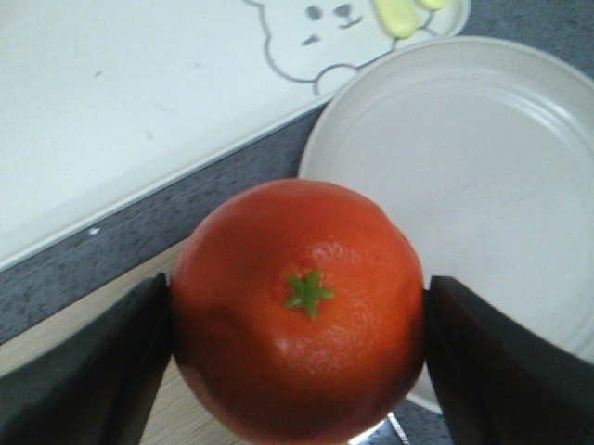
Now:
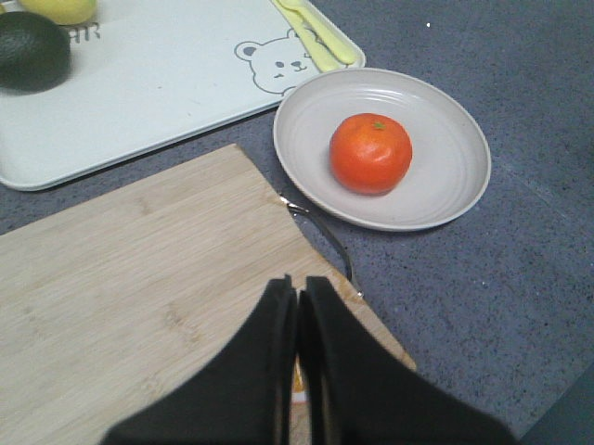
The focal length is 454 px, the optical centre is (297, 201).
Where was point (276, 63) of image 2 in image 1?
[307, 10]
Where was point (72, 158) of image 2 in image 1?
out of view
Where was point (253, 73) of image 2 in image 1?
[266, 36]
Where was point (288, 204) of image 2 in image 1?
hidden
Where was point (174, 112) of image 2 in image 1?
[121, 132]
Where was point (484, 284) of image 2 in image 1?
out of view
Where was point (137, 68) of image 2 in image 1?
[56, 26]
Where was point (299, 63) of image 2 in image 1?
[348, 9]
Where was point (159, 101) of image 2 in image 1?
[95, 105]
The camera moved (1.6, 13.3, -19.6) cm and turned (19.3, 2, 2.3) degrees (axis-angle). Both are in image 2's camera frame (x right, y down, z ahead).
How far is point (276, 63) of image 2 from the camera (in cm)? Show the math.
Same point in image 1: (307, 10)
Lens distortion: small
With the camera's turn undone = (307, 10) rotated by (-19.3, -2, -2.3) degrees = (287, 173)
Shift in y = 173 - 63 = 110 px
Pixels from centre = 173 - 201 = -28 px
Depth = (focal length * move down - pixels from centre * move ahead) / shift = (454 * 13.3 - (-28) * (-19.6)) / 110 = (6038.2 - 548.8) / 110 = 5489.4 / 110 = 49.9 cm
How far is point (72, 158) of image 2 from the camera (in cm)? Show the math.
Same point in image 1: out of view, so can't triangulate
Depth by eye: about 38.7 cm
